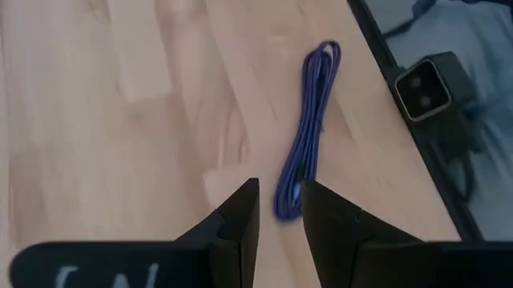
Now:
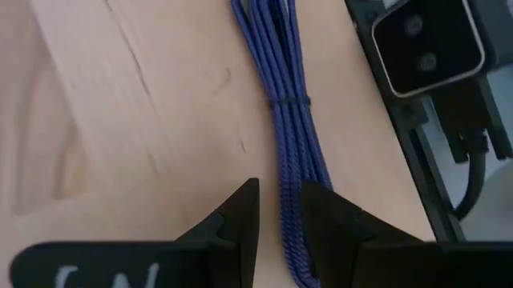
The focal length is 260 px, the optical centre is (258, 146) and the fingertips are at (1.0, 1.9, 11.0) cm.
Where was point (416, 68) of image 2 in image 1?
[420, 103]
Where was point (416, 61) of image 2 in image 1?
[419, 100]
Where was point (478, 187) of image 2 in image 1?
[472, 179]
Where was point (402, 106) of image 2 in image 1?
[419, 127]
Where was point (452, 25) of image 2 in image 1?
[434, 82]
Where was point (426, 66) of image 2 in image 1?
[425, 103]
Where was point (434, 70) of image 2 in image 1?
[429, 105]
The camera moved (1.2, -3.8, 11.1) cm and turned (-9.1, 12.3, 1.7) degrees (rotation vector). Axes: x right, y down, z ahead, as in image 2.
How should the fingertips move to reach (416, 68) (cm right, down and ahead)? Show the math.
In image 1: (420, 103)
Lens distortion: small
Without the rotation = (420, 103) rotated by (9.1, -12.3, -1.7) degrees = (353, 62)
Shift in x = 353 - 416 = -63 px
Pixels from centre = 353 - 258 = 95 px
Depth = (focal length * move right - pixels from centre * move ahead) / shift = (260 * 1.2 - 95 * 11.1) / (-63) = (312 - 1054.5) / (-63) = -742.5 / (-63) = 11.8 cm
Right of the camera = (x - centre x) * depth / focal length = (416 - 258) * 11.8 / 260 = 7.2 cm
Down from the camera = (y - centre y) * depth / focal length = (68 - 146) * 11.8 / 260 = -3.5 cm
Offset = (right, down, depth) - fingertips = (7.2, -3.5, 11.8) - (1.0, 1.9, 11.0) = (6.2, -5.4, 0.8) cm
Would closing now pinch that exact spot? no
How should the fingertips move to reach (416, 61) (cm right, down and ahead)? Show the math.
In image 1: (419, 100)
Lens distortion: small
Without the rotation = (419, 100) rotated by (9.1, -12.3, -1.7) degrees = (353, 59)
Shift in x = 353 - 416 = -63 px
Pixels from centre = 353 - 258 = 95 px
Depth = (focal length * move right - pixels from centre * move ahead) / shift = (260 * 1.2 - 95 * 11.1) / (-63) = (312 - 1054.5) / (-63) = -742.5 / (-63) = 11.8 cm
Right of the camera = (x - centre x) * depth / focal length = (416 - 258) * 11.8 / 260 = 7.2 cm
Down from the camera = (y - centre y) * depth / focal length = (61 - 146) * 11.8 / 260 = -3.9 cm
Offset = (right, down, depth) - fingertips = (7.2, -3.9, 11.8) - (1.0, 1.9, 11.0) = (6.2, -5.8, 0.8) cm
Would closing now pinch that exact spot? no
